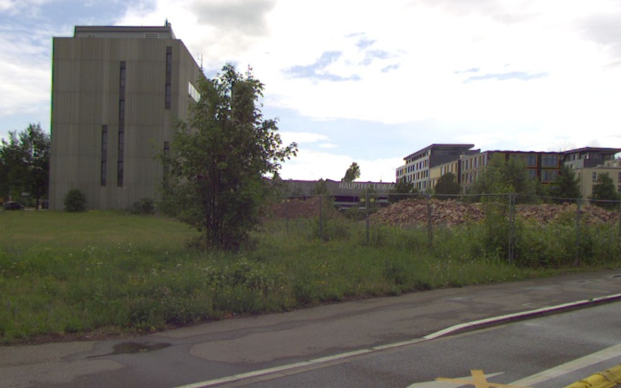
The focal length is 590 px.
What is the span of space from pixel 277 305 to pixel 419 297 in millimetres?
2876

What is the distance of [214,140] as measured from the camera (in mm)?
15907

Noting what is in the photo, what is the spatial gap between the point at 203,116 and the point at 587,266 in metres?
11.5

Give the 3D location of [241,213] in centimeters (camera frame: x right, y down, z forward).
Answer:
(-192, 51, 1626)

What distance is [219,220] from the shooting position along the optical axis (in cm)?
1652

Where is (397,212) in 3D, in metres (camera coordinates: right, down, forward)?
(5.83, 1.20, 40.49)

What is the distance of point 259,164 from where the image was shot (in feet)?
53.7

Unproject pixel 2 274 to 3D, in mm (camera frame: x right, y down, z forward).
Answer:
(-4942, 1237, 9191)

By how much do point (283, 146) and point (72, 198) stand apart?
65.2 metres

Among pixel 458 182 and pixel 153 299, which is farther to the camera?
pixel 458 182

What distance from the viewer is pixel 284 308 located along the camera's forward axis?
8.74m

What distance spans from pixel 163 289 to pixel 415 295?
15.2ft

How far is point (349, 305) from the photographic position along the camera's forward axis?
9346 millimetres

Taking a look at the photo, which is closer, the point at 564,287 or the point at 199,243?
the point at 564,287

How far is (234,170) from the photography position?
53.4ft

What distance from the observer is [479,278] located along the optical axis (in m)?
13.0

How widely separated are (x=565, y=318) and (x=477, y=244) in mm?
6585

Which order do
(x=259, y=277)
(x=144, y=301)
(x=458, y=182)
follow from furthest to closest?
1. (x=458, y=182)
2. (x=259, y=277)
3. (x=144, y=301)

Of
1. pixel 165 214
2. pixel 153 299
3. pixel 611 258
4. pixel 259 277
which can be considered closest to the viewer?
pixel 153 299

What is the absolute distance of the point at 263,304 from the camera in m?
8.60

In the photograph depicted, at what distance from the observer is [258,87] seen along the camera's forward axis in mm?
17588

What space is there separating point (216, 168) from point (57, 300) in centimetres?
877
